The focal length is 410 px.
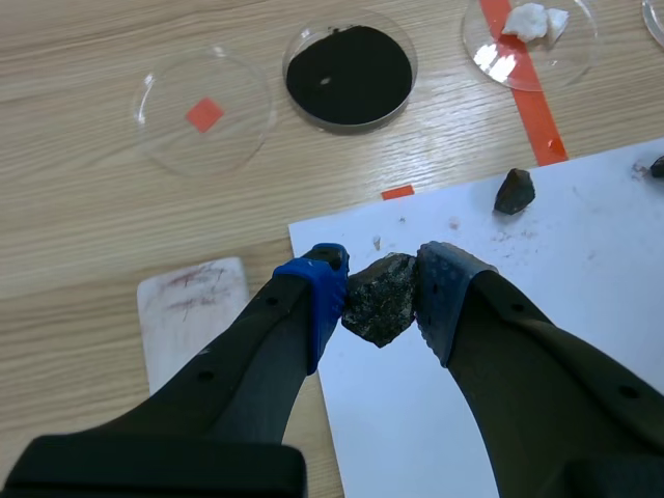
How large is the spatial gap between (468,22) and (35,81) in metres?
0.312

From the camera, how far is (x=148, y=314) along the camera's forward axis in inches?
9.36

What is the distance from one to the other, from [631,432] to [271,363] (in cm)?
6.7

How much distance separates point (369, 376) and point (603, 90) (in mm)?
248

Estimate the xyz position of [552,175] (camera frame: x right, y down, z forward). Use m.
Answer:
(0.140, -0.052, 0.261)

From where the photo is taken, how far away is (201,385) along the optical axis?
0.244ft

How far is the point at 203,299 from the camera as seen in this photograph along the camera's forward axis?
0.774 ft

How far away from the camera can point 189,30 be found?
29.5cm

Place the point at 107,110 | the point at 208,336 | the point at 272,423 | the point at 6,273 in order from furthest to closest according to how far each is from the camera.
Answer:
the point at 107,110 > the point at 6,273 > the point at 208,336 > the point at 272,423

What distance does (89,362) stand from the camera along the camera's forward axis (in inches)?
9.54

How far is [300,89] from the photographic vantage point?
0.279 meters

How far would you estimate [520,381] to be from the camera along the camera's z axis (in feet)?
0.296

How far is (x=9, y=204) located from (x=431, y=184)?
0.910ft

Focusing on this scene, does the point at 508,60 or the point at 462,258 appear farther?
the point at 508,60

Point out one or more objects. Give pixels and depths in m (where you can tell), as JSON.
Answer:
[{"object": "white paper sheet", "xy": [559, 311], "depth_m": 0.242}, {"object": "clear dish", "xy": [204, 112]}, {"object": "white tile", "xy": [192, 311], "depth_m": 0.235}, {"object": "mineral", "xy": [379, 305], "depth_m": 0.139}]

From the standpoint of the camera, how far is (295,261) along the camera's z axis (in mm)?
125

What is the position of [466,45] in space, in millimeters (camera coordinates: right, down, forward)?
(92, -149, 285)

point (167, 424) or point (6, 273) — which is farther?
point (6, 273)
